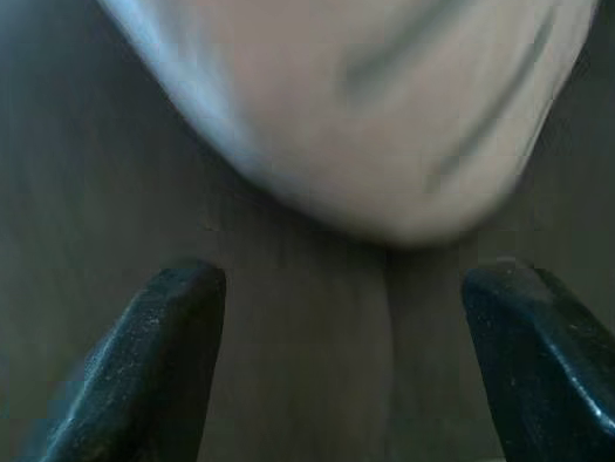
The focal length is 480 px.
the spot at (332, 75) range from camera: 12.9 centimetres
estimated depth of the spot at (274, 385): 18.1 centimetres
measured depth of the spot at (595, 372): 5.9 centimetres
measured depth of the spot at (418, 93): 13.9 centimetres
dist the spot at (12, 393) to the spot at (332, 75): 14.7 centimetres
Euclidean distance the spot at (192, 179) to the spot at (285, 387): 9.2 centimetres
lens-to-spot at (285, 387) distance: 18.3 centimetres
